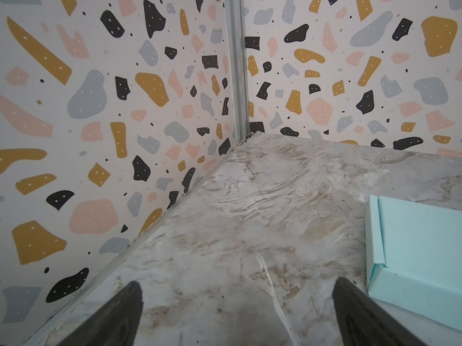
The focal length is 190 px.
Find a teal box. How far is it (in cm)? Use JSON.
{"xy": [441, 255], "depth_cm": 17.3}
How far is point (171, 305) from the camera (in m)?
0.204
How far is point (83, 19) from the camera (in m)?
0.231
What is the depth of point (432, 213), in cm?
21.0
